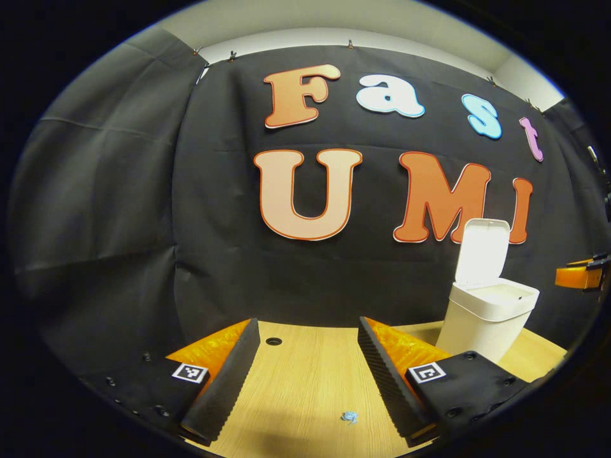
Input: How far back from the lens is the point at (252, 130)? Report lengths in mm. Roughly is fine.
Output: 636 millimetres
Input: Find the distance between the point at (379, 202) and the camera. Report lengths in mm. Roughly is fine.
Output: 577 millimetres
Input: Which has the larger distance to the camera, the point at (401, 123) or the point at (242, 373)?
Output: the point at (401, 123)
Input: What's the camera depth reading for the point at (170, 145)? Report lengths in mm. Roughly is fine.
Output: 522 millimetres
Input: Please tell me the depth of the point at (294, 357) as seen from the camera. Report lengths in mm. Roughly is fine.
Output: 480 millimetres
Input: Taking depth into account, what's the distance between the point at (271, 172) and the point at (242, 373)? Report lengths in mm. Roughly is fine.
Output: 613 millimetres
Input: How far is the point at (271, 172) from where the picture was taken? Report lengths in mm. Roughly is fine.
Output: 616 millimetres
